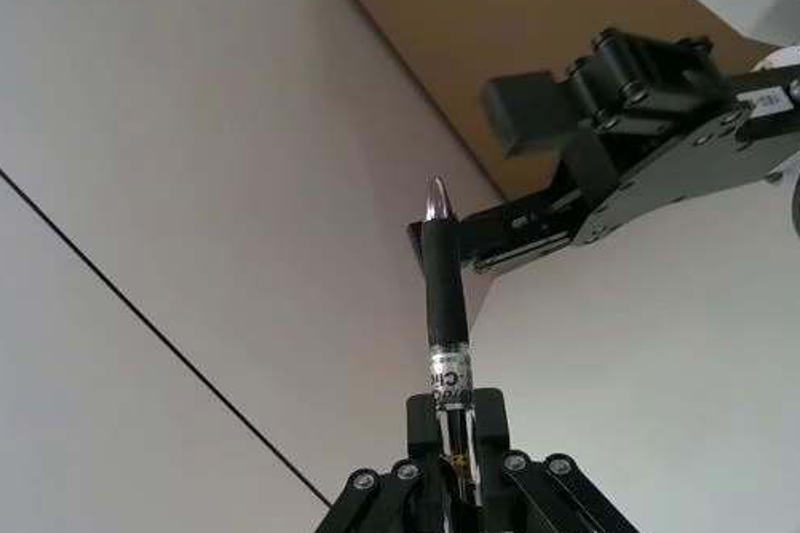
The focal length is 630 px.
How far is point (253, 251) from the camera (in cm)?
61.9
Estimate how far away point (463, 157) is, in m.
0.97
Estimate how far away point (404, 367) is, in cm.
70.8
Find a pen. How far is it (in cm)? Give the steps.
Location: (462, 426)
Endpoints: (430, 343), (468, 340)
Apparent size = √((468 − 430)² + (343 − 340)²) = 38 px
Actual size ≈ 1.1 cm
Distance = focal length × actual size ÷ apparent size = 630 × 1.1 ÷ 38 = 18.2 cm
